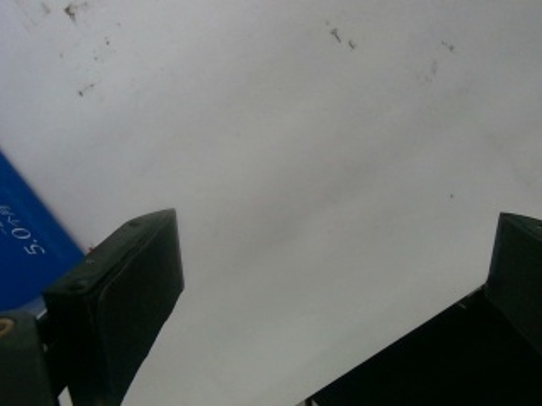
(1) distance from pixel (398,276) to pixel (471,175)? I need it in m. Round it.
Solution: 0.07 m
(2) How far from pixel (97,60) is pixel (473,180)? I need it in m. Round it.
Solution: 0.22 m
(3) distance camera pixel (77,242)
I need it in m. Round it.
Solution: 0.22 m
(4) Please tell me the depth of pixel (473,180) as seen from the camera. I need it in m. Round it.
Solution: 0.20 m
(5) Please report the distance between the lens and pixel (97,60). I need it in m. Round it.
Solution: 0.21 m
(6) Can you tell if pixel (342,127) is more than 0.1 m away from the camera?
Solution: yes
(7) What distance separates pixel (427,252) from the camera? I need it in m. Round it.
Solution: 0.21 m
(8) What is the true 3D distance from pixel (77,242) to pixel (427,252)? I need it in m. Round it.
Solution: 0.21 m
